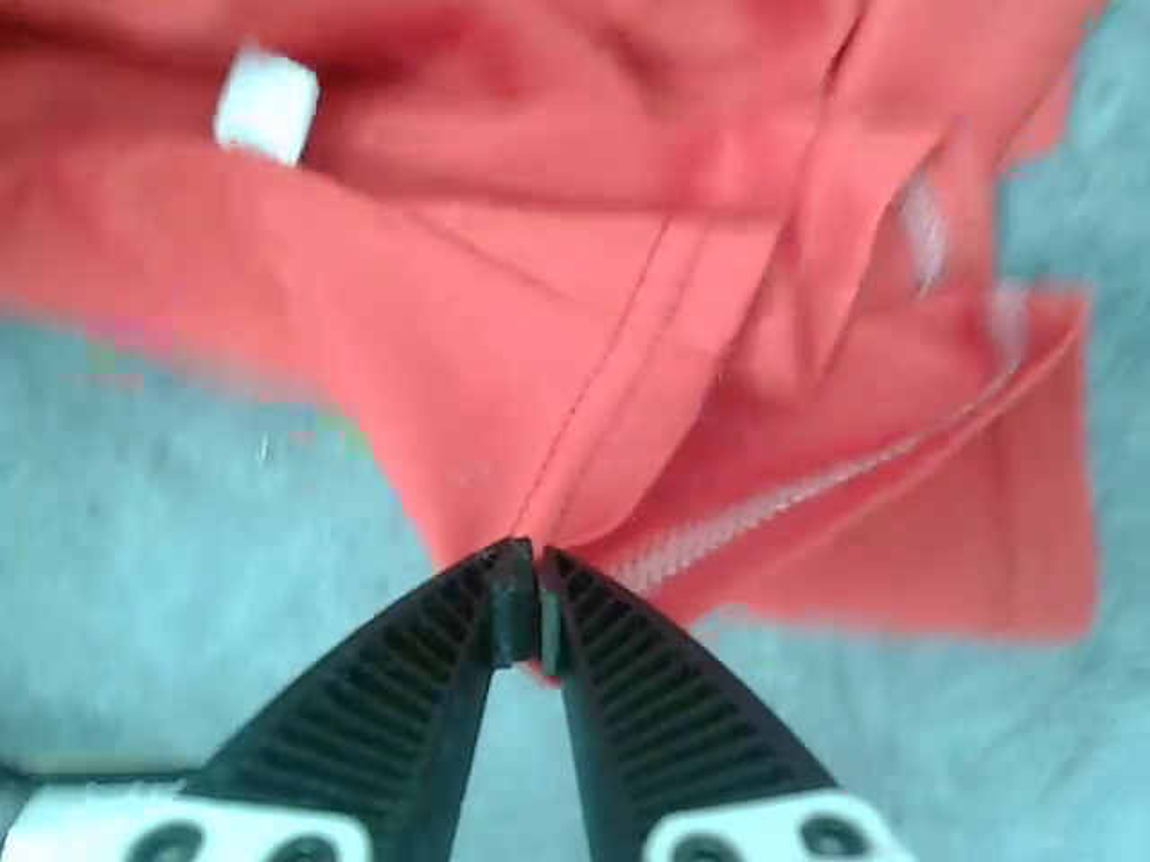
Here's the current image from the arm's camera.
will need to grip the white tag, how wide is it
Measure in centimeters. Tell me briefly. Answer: About 1.8 cm across.
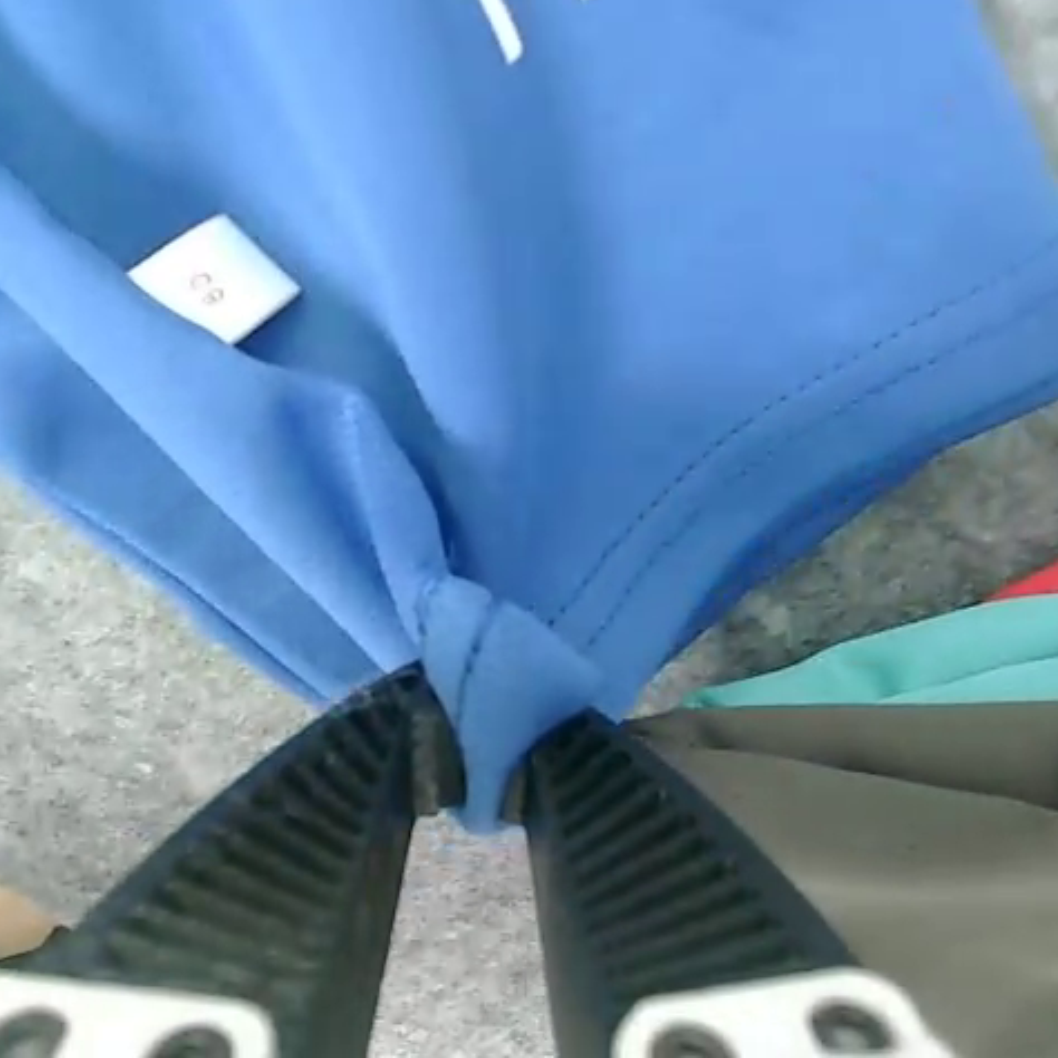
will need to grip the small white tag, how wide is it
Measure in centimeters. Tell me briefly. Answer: About 1.6 cm across.
